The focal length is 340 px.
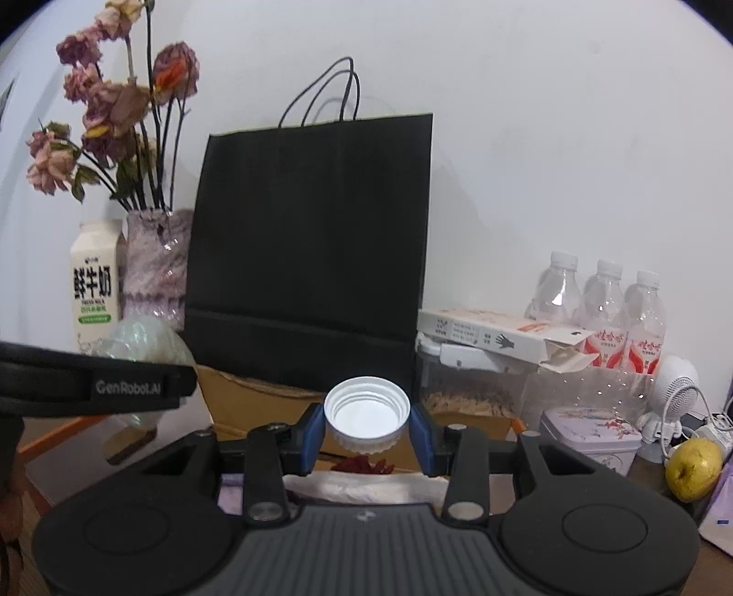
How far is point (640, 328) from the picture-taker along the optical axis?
30.6cm

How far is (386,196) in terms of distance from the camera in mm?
272

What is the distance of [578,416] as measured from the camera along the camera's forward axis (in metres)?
0.298

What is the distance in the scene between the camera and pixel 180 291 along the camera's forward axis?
0.354 meters

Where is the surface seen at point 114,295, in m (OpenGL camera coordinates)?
(-0.319, 0.045, -0.343)

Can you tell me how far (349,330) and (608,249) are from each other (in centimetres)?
32.9

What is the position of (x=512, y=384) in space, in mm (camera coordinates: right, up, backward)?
(134, -49, -291)

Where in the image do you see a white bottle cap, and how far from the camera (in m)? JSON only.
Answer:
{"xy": [367, 413], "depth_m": 0.146}

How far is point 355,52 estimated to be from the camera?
348 millimetres

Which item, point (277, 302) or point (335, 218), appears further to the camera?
point (277, 302)

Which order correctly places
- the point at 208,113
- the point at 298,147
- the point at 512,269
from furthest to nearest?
the point at 208,113
the point at 512,269
the point at 298,147

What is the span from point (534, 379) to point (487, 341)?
4.25 inches

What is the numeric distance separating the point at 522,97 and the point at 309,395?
42.9 cm

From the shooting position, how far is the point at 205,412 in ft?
1.086

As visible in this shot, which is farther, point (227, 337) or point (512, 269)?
point (512, 269)

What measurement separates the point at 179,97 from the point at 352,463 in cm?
38.5

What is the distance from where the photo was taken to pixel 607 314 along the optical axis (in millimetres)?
326

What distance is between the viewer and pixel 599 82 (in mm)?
282
